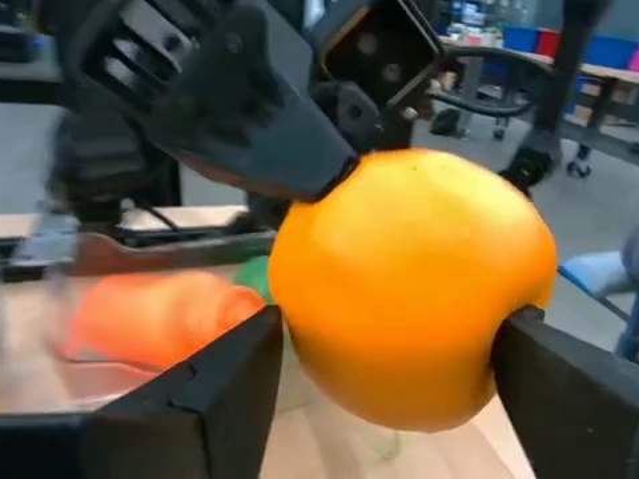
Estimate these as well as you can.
**Question:** Along the viewing direction, how far away is the orange seen at column 412, row 288 in cm?
**Answer:** around 9.1 cm

**Question:** How much is the distance from the point at column 107, row 186 to the orange seen at column 412, row 288 in cm?
**Answer:** around 45.0 cm

**Question:** whats closer to the camera the point at column 240, row 28 or the point at column 232, row 317
**Answer:** the point at column 240, row 28

**Question:** is the point at column 167, row 286 nearer to camera compared to the point at column 593, row 330
Write 1 for yes and 0 for no.
**Answer:** 1

**Question:** Tell me which of the point at column 281, row 39 and the point at column 107, row 186 sits nearer to the lens.
**Answer:** the point at column 281, row 39

